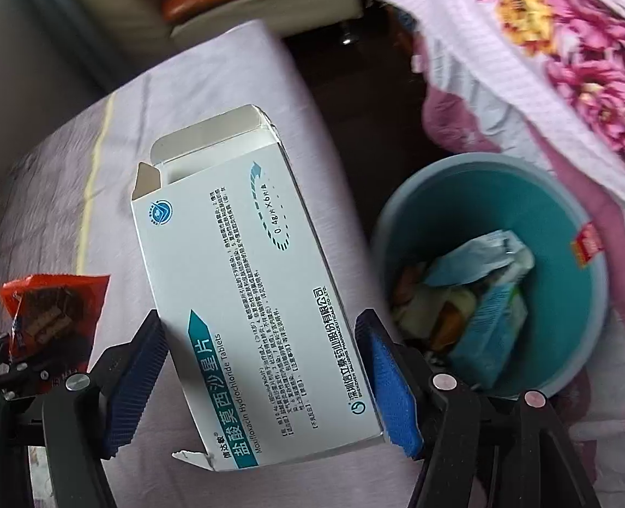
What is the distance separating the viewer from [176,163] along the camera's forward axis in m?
0.130

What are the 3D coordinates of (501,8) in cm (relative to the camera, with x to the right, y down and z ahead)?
(23.5, -27.2, 26.5)

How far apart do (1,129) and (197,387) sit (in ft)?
2.931

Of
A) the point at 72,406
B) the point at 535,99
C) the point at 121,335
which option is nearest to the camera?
the point at 72,406

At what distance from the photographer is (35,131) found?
638 mm

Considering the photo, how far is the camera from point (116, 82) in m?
0.888

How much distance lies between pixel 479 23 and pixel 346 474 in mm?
480

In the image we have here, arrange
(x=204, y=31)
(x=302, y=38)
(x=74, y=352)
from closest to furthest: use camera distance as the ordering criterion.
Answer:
(x=74, y=352) < (x=204, y=31) < (x=302, y=38)

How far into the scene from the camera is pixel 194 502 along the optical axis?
0.173 metres

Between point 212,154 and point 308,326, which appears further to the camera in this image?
point 212,154

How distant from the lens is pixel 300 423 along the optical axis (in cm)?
9.6

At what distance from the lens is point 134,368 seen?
7.8 centimetres

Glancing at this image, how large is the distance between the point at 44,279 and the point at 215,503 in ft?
0.585

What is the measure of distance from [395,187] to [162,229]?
827mm

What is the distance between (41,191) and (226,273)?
0.455 metres

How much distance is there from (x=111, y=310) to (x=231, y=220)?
21.6 cm

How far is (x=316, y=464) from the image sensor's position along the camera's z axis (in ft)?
0.577

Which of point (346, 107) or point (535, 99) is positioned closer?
point (535, 99)

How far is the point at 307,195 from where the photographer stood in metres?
0.253

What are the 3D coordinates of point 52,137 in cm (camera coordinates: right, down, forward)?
(-43.8, -19.6, 41.9)

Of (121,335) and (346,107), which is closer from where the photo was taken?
(121,335)

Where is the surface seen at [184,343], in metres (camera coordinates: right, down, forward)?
(-0.041, 0.030, 0.101)

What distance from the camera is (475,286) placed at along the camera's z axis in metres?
0.372
